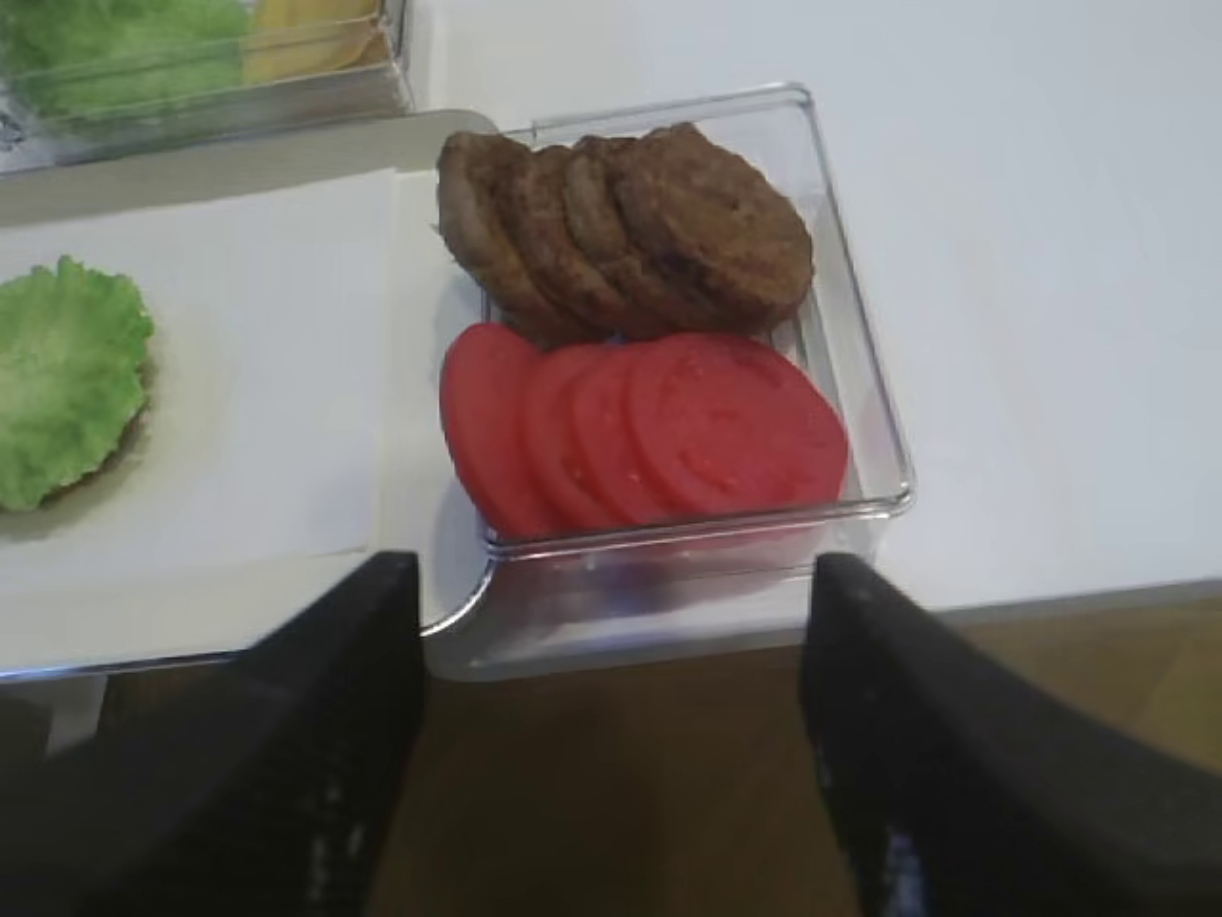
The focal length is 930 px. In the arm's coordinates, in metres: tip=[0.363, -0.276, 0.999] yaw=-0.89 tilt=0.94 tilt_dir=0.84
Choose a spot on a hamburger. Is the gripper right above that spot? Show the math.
Hamburger: pixel (67, 379)
Where the gripper would land: (737, 829)
Gap right in the image: about -0.250 m
Gap up in the image: about 0.168 m
Image right, in the arm's axes = (cos(yaw), sin(yaw)) = (cos(-0.89), sin(-0.89)) = (0.629, -0.777)
Image up, in the arm's axes = (-sin(yaw), cos(yaw)) = (0.777, 0.629)
Move = gap right * image right + gap up * image up = -0.250 * (0.629, -0.777) + 0.168 * (0.777, 0.629) = (-0.027, 0.300) m
Target = tip + move = (0.363, -0.276) + (-0.027, 0.300) = (0.336, 0.024) m
Length of the move = sqrt((-0.027)^2 + 0.300^2) = 0.301 m
Lined up (within 0.02 m)? 0.301 >= 0.02, so no
